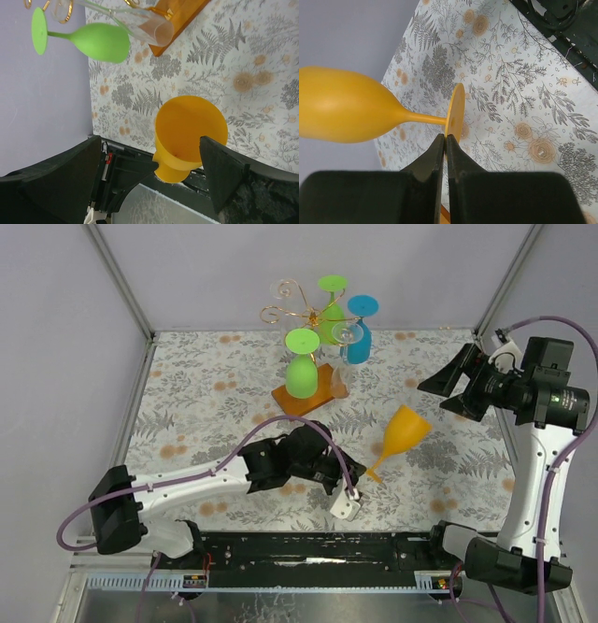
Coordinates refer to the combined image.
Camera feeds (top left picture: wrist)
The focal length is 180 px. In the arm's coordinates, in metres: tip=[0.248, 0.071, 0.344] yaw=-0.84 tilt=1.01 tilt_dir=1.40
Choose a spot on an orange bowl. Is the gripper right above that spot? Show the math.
Orange bowl: pixel (191, 124)
Where the gripper would land: (211, 120)
Error right in the image: about -0.021 m
Error up in the image: about -0.005 m
Image right, in the arm's axes = (cos(yaw), sin(yaw)) = (cos(-0.84), sin(-0.84)) = (0.667, -0.745)
Image up, in the arm's axes = (-sin(yaw), cos(yaw)) = (0.745, 0.667)
Move = error right * image right + error up * image up = -0.021 * (0.667, -0.745) + (-0.005) * (0.745, 0.667) = (-0.018, 0.012) m
Goal = tip + move = (0.248, 0.071) + (-0.018, 0.012) = (0.230, 0.083) m
Length of the move = sqrt((-0.018)^2 + 0.012^2) = 0.022 m
Lined up (within 0.02 m)? 0.022 >= 0.02, so no
